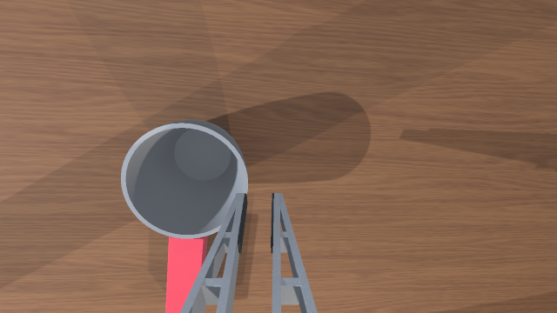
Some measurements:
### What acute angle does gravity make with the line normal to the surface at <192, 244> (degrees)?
0 degrees

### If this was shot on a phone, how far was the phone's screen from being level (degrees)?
17 degrees

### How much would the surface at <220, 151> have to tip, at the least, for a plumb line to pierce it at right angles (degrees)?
0 degrees

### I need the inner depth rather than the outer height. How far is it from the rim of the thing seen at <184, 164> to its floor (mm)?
66 millimetres

